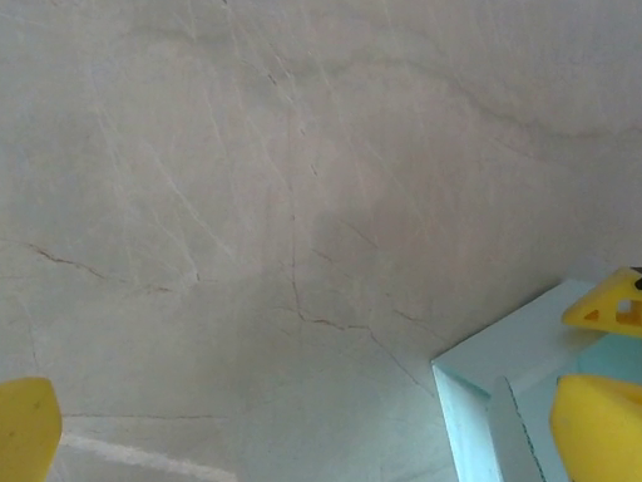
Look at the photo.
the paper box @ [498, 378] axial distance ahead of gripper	95mm.
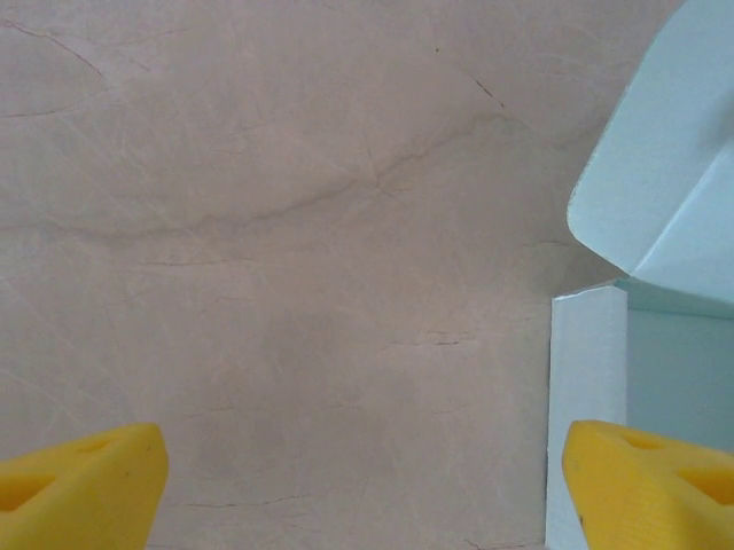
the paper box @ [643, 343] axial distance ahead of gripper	94mm.
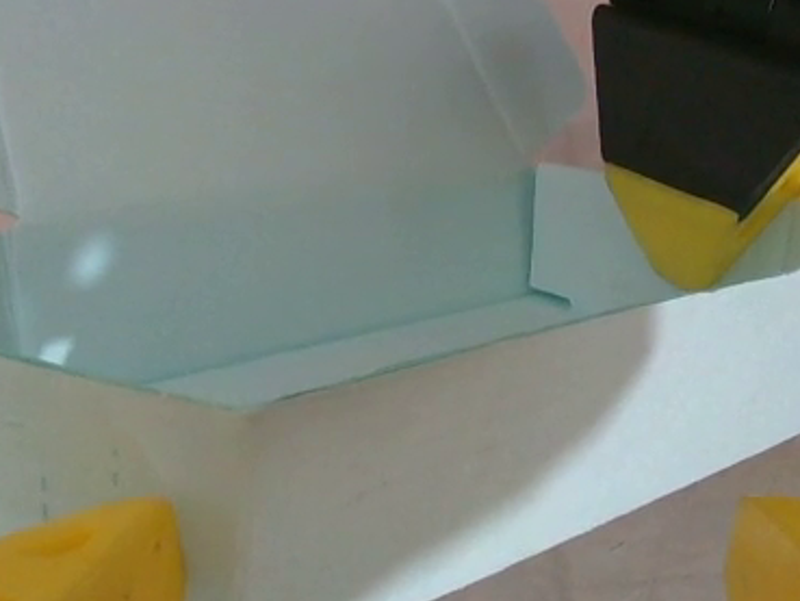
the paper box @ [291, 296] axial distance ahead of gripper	110mm.
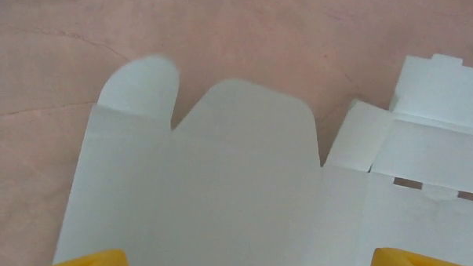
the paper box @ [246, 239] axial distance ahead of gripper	86mm.
